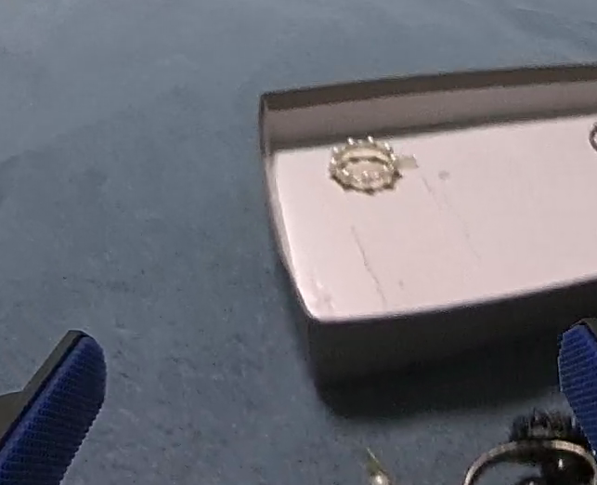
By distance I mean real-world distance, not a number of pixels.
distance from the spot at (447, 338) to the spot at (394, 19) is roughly 17.3 in
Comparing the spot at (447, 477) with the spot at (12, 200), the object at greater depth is the spot at (12, 200).
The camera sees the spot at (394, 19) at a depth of 21.8 in.
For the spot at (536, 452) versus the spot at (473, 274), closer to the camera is the spot at (536, 452).
